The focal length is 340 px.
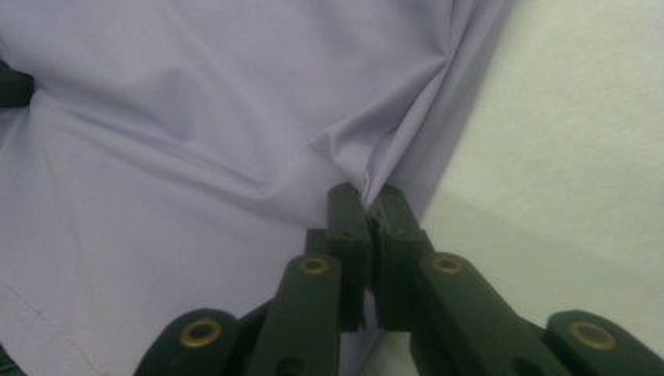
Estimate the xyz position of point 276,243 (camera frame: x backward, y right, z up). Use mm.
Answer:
(-110, -18, -18)

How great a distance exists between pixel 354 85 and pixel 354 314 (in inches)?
2.74

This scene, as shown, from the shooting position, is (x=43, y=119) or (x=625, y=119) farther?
(x=43, y=119)

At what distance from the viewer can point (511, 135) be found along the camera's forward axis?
0.368 feet

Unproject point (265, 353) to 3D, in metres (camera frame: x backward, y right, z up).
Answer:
(-0.049, -0.010, -0.024)

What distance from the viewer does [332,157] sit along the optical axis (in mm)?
103

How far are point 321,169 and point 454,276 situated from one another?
0.175 ft

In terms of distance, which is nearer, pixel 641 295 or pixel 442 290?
pixel 442 290

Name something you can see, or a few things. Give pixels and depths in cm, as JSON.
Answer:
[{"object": "fabric", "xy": [196, 157], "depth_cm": 12.8}]

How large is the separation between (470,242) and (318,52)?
8.1 centimetres

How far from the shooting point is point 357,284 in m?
0.077

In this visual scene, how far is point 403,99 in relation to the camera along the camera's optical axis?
9.8 centimetres

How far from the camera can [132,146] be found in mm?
140

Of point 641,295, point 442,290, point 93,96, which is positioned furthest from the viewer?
point 93,96

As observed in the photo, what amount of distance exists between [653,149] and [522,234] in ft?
0.151

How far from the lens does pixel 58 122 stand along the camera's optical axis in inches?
6.34

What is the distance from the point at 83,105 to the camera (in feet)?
0.517

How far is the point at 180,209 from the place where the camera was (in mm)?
127
